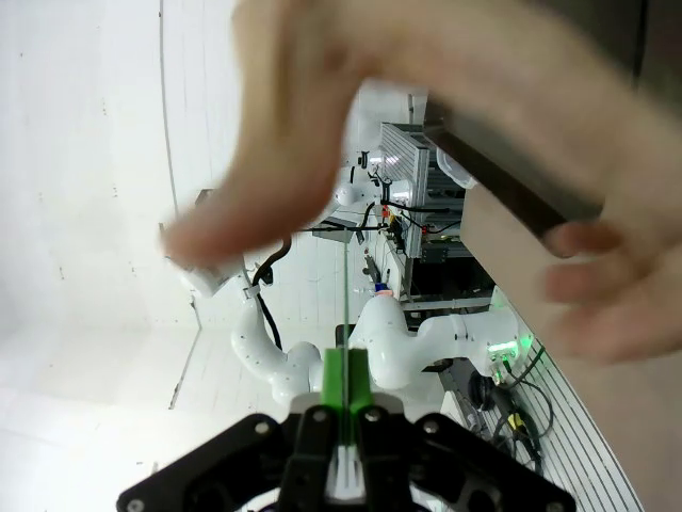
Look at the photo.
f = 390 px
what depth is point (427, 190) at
1.90 m
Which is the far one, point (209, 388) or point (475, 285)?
point (209, 388)
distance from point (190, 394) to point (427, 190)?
2.55 m
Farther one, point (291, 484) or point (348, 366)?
point (348, 366)
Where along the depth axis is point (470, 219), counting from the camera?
0.89 m
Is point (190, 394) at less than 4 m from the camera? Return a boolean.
true
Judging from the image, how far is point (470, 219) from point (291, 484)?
0.90 m
